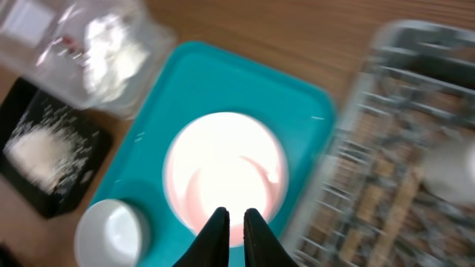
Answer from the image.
Horizontal alignment with the bowl near x=111, y=240 requires moving which way, left or right? Answer in a sentence.
In this image, the bowl near x=111, y=240 sits on the gripper's left.

How much farther forward along the gripper's axis is the bowl near x=111, y=240 than the fingertips, in cm? Answer in a sentence.
The forward offset of the bowl near x=111, y=240 from the gripper's fingertips along the gripper's pointing direction is 22.2 cm.

in the cam frame, jaws up or down toward the bowl near x=111, y=240
Answer in a sentence.
Judging by the wrist camera, the tool tip reaches alignment with the bowl near x=111, y=240 by moving down.

